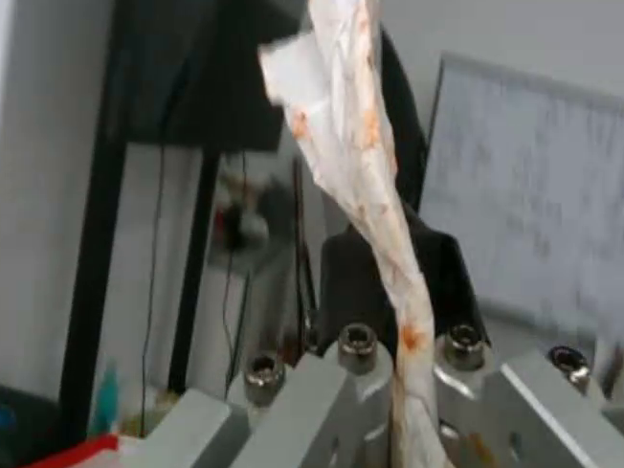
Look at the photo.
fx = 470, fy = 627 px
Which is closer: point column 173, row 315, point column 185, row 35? The nearer one is point column 185, row 35.
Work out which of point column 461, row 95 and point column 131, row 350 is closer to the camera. Point column 131, row 350 is closest.
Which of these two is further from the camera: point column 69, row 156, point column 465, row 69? Point column 465, row 69 is more distant.
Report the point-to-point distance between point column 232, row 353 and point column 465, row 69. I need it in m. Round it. The distance is about 1.6 meters.
